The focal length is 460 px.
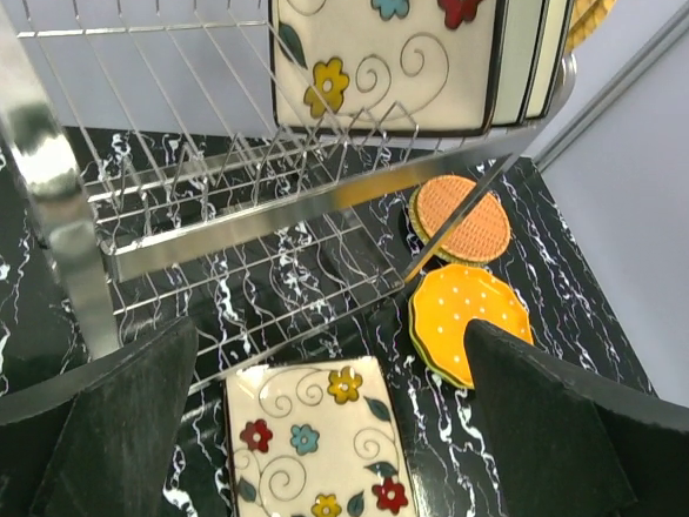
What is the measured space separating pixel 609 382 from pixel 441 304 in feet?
2.02

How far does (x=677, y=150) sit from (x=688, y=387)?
39.8 centimetres

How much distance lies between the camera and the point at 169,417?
119 mm

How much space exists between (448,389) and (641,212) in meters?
0.51

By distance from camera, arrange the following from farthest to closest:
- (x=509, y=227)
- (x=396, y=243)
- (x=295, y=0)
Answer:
(x=509, y=227) → (x=396, y=243) → (x=295, y=0)

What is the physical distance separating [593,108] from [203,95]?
2.394ft

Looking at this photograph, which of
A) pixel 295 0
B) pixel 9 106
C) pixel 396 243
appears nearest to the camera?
pixel 9 106

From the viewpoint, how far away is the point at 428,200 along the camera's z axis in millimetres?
802

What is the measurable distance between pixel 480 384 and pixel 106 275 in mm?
193

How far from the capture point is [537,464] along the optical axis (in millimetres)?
95

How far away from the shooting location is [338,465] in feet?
1.76

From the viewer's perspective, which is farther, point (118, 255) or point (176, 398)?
point (118, 255)

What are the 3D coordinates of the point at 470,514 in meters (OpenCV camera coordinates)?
(0.160, 0.325, 0.572)

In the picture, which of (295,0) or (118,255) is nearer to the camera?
(118,255)

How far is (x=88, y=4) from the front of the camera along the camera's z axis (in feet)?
1.73

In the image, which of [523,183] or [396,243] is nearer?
[396,243]

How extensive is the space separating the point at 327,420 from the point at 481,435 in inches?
9.04

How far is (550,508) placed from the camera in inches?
3.53

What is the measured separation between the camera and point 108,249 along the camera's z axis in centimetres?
21.3

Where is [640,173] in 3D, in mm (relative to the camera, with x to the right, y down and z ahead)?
(538, -155, 835)

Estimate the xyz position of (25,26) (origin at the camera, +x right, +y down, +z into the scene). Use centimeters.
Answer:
(-37.5, -27.3, 53.5)

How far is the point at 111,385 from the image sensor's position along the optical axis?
8.8 cm

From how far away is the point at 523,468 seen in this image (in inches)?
4.04
